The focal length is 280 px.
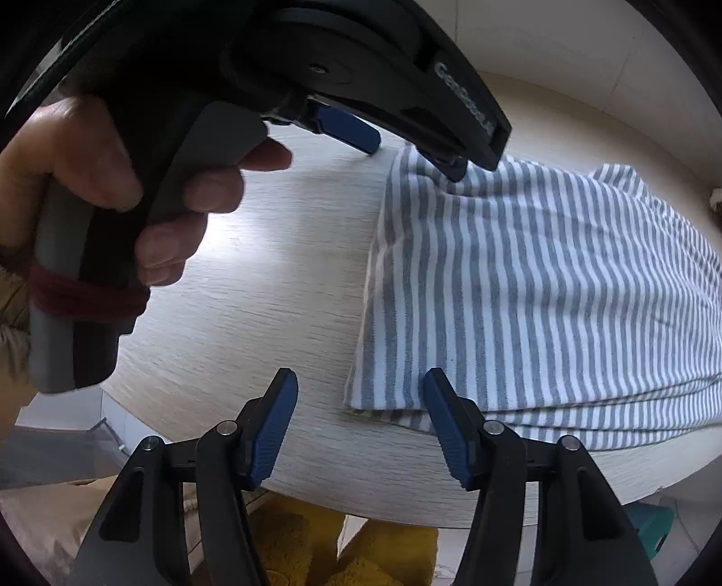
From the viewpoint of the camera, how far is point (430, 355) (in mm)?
131

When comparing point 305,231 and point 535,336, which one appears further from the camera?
point 305,231

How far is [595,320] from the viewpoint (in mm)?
121

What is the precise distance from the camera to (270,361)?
0.16 metres

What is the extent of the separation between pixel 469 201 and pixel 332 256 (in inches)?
3.51

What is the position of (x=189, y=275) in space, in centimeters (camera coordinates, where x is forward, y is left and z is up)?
(18.0, 13.1, 1.9)

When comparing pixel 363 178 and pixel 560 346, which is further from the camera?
pixel 363 178

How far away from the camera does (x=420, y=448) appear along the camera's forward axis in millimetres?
128

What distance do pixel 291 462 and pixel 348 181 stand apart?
184mm

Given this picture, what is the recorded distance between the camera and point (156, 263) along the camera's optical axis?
68 mm

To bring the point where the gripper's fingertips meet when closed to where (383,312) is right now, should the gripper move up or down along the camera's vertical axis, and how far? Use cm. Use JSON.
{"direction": "up", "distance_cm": 3.0}

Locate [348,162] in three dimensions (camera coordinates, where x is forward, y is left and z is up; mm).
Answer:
(188, 10, 103)

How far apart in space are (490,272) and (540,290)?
0.03 m

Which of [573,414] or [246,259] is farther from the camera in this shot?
[246,259]

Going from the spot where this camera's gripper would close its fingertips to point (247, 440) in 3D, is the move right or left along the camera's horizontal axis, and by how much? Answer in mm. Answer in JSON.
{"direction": "left", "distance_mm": 36}

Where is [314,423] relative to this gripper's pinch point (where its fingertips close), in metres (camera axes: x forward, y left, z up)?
(0.012, 0.028, -0.031)

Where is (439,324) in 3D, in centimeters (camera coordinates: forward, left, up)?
(13.5, -3.9, -1.2)

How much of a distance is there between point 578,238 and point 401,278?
12.1 centimetres

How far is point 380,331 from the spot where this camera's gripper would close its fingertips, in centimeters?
2.4

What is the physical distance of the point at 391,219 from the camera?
0.503ft

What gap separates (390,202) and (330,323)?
7.9 centimetres

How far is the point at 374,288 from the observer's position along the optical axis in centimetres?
14.6

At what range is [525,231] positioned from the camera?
0.460 ft

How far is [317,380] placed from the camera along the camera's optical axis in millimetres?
148

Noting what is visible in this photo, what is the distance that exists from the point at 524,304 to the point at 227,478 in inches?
5.89
